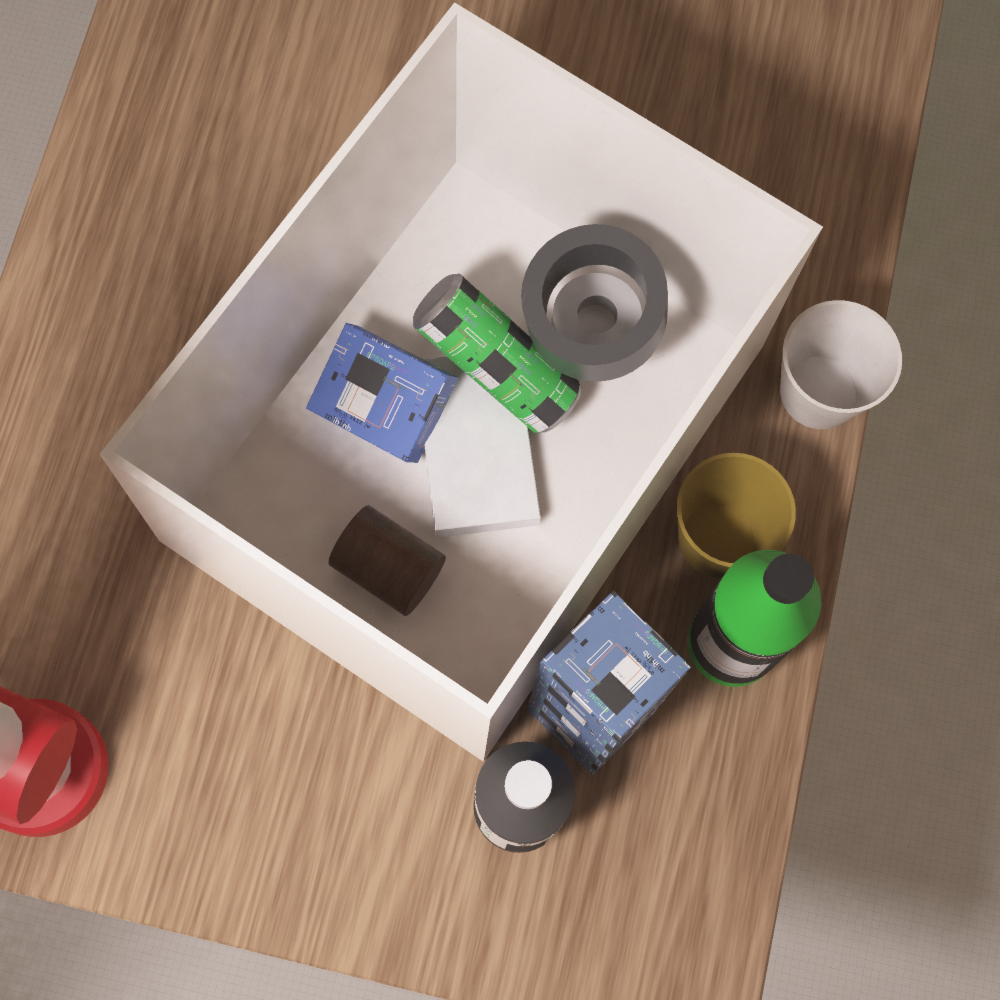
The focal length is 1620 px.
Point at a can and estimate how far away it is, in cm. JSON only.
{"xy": [495, 353], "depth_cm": 120.3}
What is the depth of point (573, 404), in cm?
123.1
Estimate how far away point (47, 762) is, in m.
1.049
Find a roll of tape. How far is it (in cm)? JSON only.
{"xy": [595, 294], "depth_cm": 128.5}
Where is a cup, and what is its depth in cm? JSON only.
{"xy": [837, 363], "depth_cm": 129.4}
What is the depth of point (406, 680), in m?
1.073
